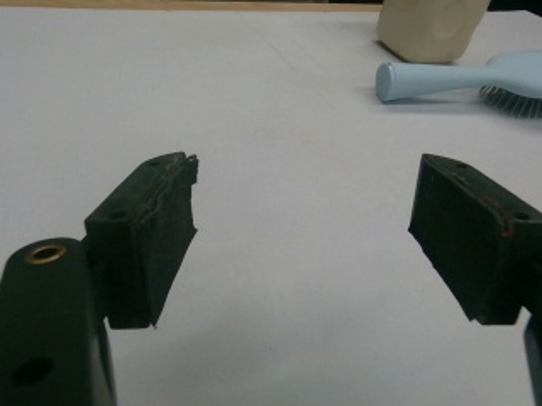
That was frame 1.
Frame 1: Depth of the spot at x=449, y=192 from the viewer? 9.1 centimetres
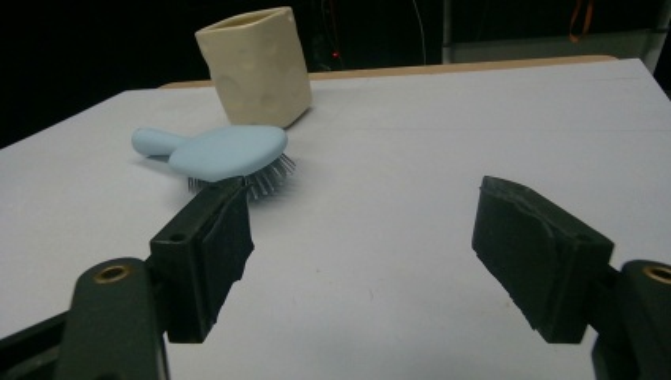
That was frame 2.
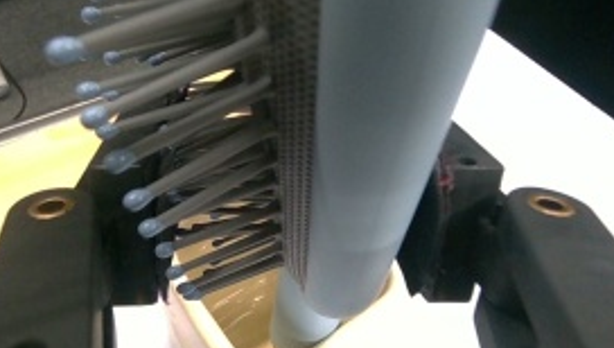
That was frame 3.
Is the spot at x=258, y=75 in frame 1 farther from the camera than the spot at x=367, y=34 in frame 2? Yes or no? no
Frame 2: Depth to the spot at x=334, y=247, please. 20.8 centimetres
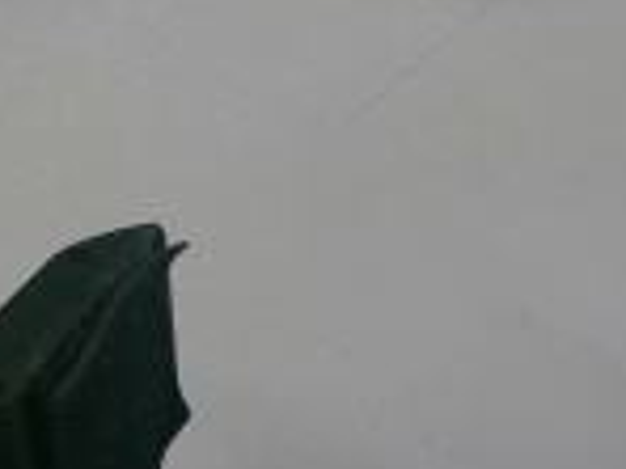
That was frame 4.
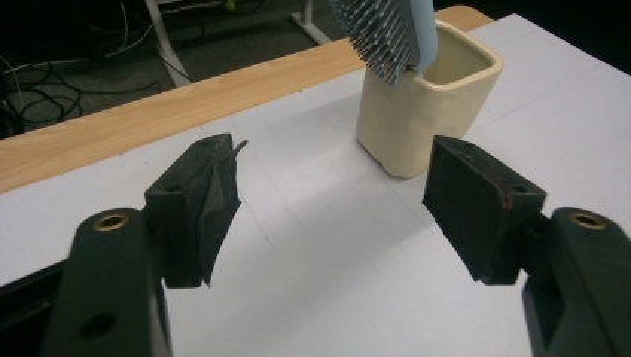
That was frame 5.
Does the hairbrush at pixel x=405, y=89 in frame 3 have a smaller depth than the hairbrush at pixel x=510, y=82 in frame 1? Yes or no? yes
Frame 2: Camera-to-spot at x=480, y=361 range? 14.0 centimetres
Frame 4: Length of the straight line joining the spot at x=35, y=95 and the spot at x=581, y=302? 18.2 centimetres
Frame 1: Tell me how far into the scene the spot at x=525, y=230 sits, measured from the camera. 7.3 centimetres
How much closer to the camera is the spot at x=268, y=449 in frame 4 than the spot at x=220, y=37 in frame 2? 14.8 centimetres
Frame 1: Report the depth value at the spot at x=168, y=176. 9.4 centimetres
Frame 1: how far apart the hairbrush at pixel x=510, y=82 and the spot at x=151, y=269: 33.6 centimetres
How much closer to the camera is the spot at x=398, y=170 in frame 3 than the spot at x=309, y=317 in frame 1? 8.9 centimetres
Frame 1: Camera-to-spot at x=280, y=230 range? 19.1 centimetres
